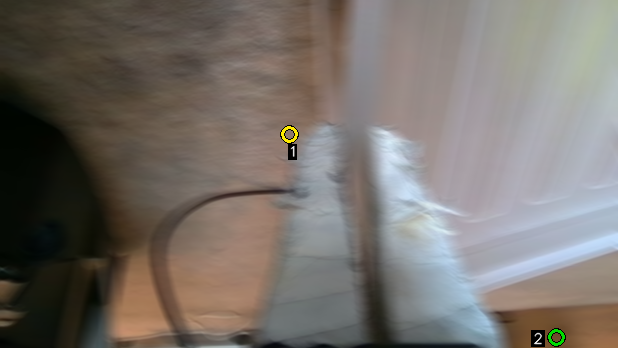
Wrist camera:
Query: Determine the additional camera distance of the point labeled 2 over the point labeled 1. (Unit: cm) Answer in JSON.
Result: {"result_cm": 127.3}
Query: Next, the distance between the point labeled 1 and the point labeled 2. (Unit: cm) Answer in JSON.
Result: {"result_cm": 177.5}
